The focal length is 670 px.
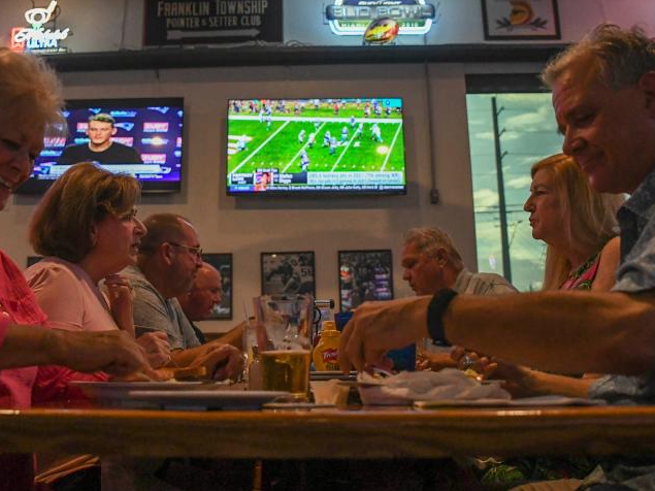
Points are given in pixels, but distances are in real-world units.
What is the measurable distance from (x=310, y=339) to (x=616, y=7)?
5.89 metres

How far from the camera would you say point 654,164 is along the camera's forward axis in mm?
1267

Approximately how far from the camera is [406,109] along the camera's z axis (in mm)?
5660

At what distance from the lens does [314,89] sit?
5668 mm

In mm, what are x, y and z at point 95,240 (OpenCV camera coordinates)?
(-814, -16, 2329)

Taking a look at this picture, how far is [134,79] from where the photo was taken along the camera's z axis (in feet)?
18.7

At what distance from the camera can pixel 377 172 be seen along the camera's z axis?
5.36 m

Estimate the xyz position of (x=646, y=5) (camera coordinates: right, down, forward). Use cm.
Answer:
(281, -212, 607)

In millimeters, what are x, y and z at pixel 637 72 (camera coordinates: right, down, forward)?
(584, -326, 1295)

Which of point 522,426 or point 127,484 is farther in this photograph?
point 127,484

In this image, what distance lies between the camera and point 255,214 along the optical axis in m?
5.48

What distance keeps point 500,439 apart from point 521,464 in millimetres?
1127

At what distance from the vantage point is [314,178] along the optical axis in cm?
532

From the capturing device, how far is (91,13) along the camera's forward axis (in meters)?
5.94

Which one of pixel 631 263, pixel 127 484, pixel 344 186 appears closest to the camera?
pixel 631 263

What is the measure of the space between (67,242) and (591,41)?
5.76 ft

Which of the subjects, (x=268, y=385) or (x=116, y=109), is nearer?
(x=268, y=385)

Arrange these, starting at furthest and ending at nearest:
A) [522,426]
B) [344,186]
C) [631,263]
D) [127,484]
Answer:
[344,186] > [127,484] > [631,263] > [522,426]

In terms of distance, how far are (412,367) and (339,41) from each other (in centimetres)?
424

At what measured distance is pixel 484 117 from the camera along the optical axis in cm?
659

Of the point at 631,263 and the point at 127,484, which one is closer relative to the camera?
the point at 631,263

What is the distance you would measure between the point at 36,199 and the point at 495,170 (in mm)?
4366

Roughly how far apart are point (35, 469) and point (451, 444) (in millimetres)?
861
